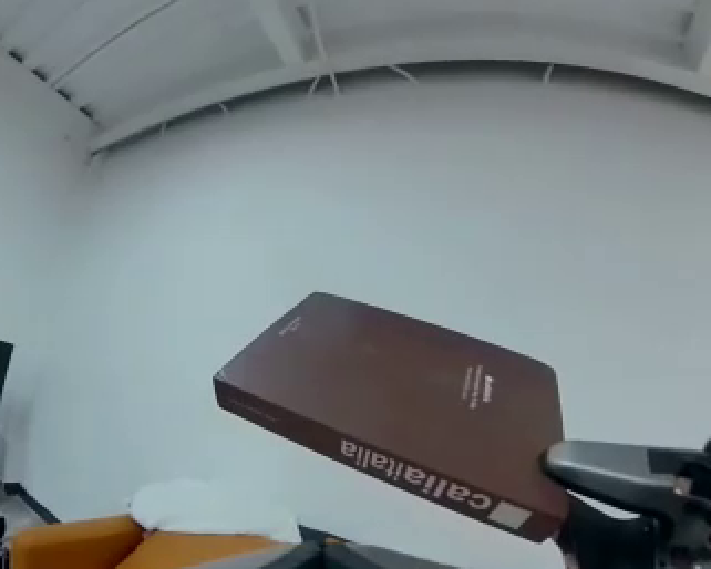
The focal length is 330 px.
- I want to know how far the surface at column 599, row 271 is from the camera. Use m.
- Estimated at 1.068 m.
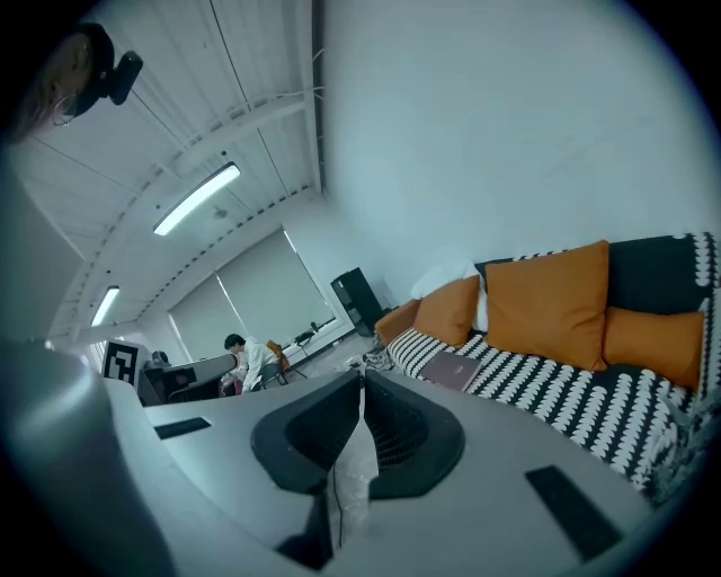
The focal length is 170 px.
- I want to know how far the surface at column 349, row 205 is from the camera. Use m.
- Estimated at 2.315 m.
